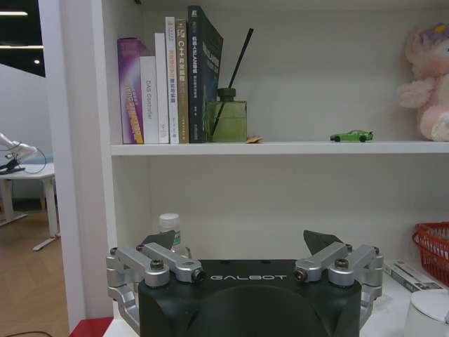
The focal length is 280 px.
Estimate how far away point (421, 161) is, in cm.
73.8
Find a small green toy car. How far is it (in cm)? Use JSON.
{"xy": [362, 136], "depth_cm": 53.3}
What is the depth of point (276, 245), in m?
0.77
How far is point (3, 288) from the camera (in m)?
2.03
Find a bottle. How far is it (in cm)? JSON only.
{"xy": [172, 217], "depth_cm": 54.1}
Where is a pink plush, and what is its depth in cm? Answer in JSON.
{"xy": [426, 95], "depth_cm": 61.0}
